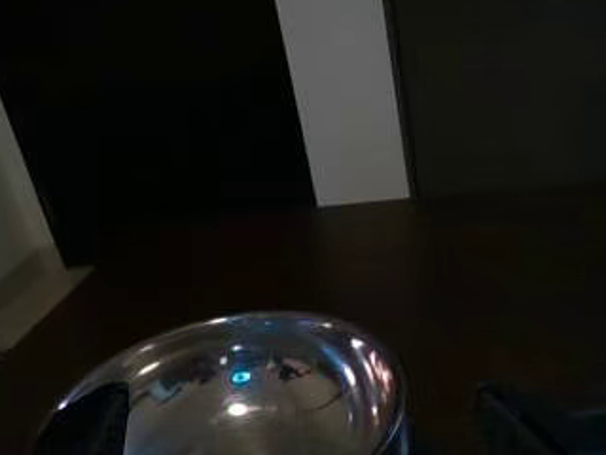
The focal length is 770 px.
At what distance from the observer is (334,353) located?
34.6 centimetres

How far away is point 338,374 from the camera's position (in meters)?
0.336

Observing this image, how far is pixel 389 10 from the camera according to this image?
101.7 cm

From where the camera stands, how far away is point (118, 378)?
0.365 m

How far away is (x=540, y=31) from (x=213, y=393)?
0.757 m

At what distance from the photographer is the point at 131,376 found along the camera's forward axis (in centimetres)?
36.6

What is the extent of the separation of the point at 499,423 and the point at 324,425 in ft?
0.753

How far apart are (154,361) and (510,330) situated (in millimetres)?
206

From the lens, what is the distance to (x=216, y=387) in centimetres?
36.0

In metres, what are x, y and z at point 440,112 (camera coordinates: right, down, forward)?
(0.174, -0.145, 1.036)

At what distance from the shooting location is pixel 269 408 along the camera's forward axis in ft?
1.128

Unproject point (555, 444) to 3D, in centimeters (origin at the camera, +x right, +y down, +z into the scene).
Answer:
(2.7, 2.4, 8.5)

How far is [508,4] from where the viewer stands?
973 millimetres

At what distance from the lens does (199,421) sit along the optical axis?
13.75 inches

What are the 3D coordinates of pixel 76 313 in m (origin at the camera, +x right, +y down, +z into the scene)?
(-0.186, 0.070, 0.613)
